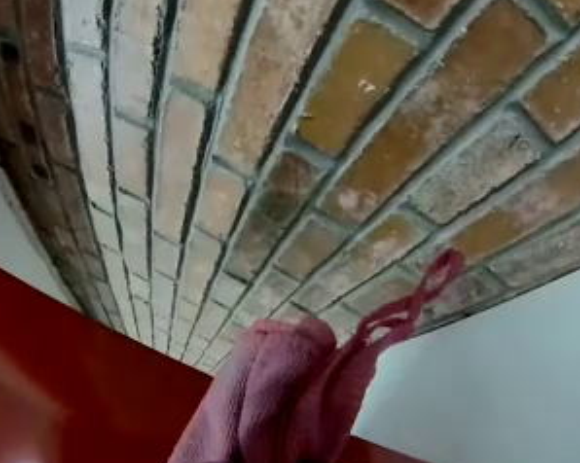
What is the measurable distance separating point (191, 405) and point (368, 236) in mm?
245

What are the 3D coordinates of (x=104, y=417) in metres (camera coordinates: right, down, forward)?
(-0.084, 0.078, 0.099)

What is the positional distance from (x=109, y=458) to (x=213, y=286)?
0.400m

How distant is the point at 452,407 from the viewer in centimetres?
27.5

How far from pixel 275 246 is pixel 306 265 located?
4.7 cm

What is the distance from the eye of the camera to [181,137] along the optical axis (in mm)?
287

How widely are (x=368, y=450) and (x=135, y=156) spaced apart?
359 millimetres

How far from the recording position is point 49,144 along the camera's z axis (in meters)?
0.336

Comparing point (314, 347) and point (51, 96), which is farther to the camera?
point (51, 96)

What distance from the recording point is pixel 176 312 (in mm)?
631

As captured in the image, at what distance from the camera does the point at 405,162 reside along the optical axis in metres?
0.239

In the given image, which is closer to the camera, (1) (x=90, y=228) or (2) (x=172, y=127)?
(2) (x=172, y=127)

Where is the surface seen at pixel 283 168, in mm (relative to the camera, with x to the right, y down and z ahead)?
(-6, -60, 282)

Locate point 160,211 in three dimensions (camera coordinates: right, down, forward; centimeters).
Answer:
(-17.1, -3.2, 38.0)

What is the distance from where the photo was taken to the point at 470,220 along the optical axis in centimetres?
25.1

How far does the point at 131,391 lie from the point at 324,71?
233 millimetres

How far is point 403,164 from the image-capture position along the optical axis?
241mm

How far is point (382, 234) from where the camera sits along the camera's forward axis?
0.298 metres

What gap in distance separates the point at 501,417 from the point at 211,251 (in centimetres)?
41.1

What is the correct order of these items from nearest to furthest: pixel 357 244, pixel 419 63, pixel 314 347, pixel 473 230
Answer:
pixel 314 347 < pixel 419 63 < pixel 473 230 < pixel 357 244

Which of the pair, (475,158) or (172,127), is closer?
(475,158)

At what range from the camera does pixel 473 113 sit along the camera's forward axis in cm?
19.4

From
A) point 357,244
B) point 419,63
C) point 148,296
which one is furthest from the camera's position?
point 148,296
